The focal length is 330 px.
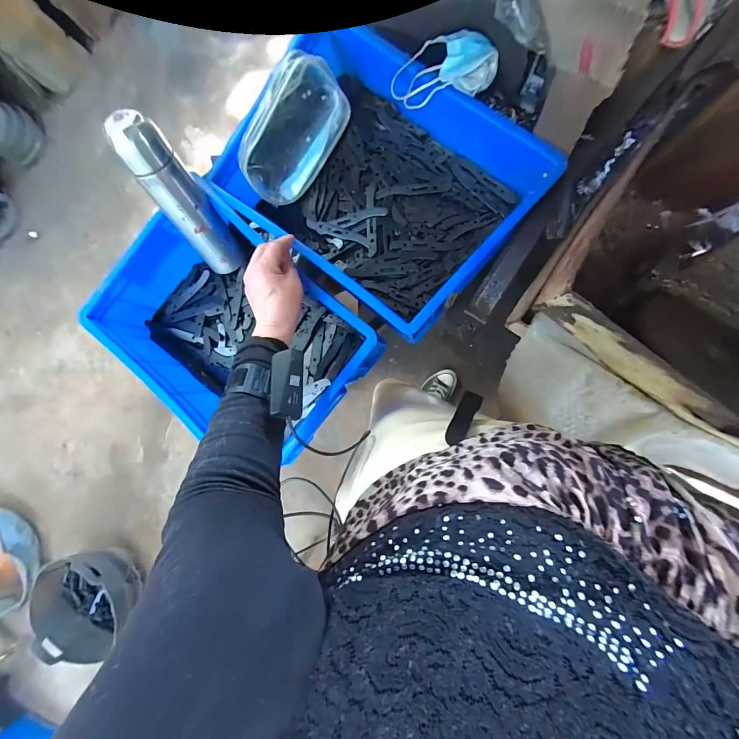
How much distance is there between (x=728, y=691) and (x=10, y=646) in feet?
8.115

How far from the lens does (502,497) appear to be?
0.170 meters

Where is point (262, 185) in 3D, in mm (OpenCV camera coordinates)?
(-172, -297, 533)

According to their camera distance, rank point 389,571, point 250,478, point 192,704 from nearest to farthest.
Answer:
point 192,704 < point 389,571 < point 250,478

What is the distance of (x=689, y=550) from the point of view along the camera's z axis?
154 mm

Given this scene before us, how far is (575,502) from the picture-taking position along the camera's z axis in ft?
0.526

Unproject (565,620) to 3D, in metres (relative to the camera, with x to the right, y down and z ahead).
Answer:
(0.080, 0.102, 0.135)

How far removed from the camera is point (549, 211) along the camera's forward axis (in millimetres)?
467

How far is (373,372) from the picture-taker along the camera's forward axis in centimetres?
126.4

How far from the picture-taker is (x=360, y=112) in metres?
0.542

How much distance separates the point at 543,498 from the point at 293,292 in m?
0.350

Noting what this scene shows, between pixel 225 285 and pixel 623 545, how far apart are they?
64.1cm

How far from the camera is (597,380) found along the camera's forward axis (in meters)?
0.448

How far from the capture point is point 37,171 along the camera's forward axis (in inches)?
54.43

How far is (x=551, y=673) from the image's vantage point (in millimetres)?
115

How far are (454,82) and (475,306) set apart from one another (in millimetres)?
286

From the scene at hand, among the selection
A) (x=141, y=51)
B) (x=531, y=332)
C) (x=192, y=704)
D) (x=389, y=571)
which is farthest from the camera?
(x=141, y=51)

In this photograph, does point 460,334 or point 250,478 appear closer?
point 250,478

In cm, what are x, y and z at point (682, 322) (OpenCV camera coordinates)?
(41.0, -6.2, 43.3)

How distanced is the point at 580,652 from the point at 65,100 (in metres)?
2.284

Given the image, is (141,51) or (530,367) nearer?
(530,367)

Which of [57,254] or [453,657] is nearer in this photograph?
[453,657]

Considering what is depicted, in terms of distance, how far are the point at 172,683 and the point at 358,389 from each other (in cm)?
115.7
